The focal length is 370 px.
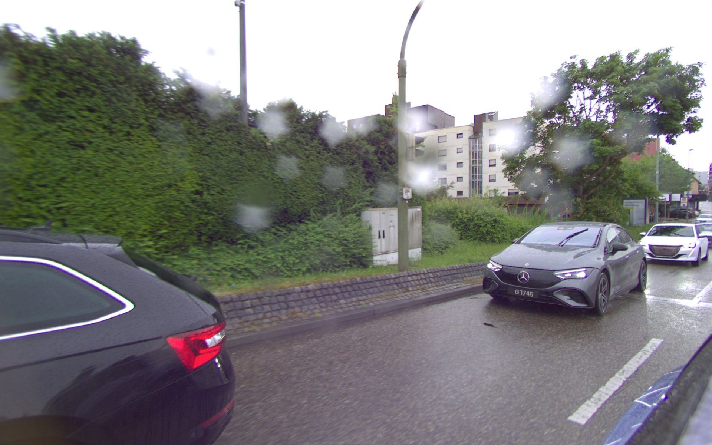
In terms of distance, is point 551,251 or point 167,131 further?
point 551,251

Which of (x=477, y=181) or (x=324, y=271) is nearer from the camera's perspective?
(x=324, y=271)

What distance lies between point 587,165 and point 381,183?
12.4 m

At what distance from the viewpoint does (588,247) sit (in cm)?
649

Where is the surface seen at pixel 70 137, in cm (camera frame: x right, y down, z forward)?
(-373, -104, 490)

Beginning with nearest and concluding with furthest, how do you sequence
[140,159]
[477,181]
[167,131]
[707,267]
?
1. [140,159]
2. [167,131]
3. [707,267]
4. [477,181]

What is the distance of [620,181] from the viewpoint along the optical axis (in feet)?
71.3

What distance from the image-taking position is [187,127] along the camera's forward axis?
626cm

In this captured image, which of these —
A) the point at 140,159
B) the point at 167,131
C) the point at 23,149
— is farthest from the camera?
the point at 167,131

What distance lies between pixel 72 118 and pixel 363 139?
21.7 feet

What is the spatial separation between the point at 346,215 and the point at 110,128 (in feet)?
15.4

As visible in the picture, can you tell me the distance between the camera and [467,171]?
70679mm

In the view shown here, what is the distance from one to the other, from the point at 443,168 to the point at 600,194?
5350 centimetres

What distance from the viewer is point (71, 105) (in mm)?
5047

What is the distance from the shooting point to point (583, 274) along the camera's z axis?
229 inches

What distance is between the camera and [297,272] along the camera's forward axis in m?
6.89

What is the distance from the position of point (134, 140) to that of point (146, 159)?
39 cm

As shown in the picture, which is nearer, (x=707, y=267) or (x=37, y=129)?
(x=37, y=129)

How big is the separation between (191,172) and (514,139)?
20697mm

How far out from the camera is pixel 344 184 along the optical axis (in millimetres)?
8809

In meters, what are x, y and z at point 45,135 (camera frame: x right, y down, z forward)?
(-3.90, -1.02, 4.69)

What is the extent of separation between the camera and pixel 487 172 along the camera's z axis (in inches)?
2690

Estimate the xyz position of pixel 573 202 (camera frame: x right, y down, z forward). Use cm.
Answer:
(1231, -83, 2039)
